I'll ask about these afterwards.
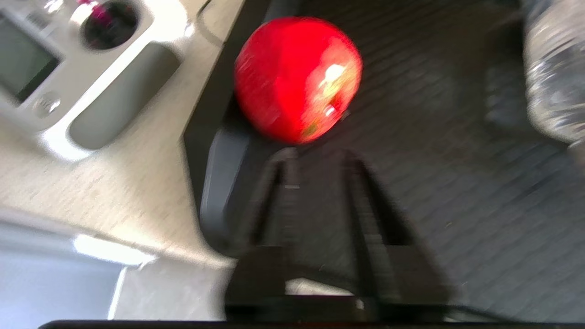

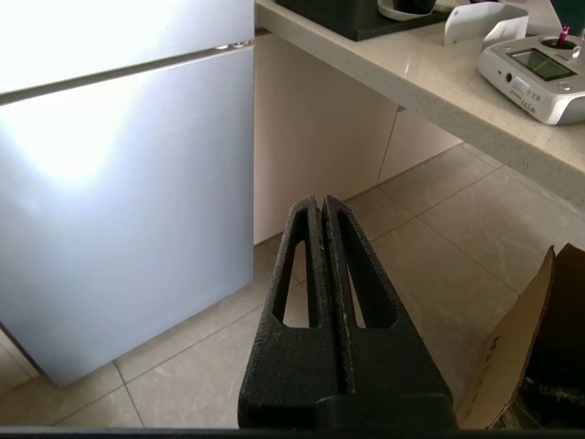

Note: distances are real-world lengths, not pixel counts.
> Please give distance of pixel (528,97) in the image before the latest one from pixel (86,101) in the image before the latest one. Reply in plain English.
Somewhere around 13.4 in.
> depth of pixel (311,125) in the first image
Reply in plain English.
Roughly 7.3 in.
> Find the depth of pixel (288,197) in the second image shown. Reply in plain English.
Around 50.3 in.
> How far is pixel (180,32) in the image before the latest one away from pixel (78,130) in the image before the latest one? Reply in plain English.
That's roughly 4.3 in.
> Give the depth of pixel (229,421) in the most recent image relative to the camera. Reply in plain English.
39.1 in or so.
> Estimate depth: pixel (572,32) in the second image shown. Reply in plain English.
The camera is 29.2 in from pixel (572,32) in the second image shown.
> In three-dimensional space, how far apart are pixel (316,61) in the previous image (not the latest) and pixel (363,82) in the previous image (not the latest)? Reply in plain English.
Looks like 3.4 in.
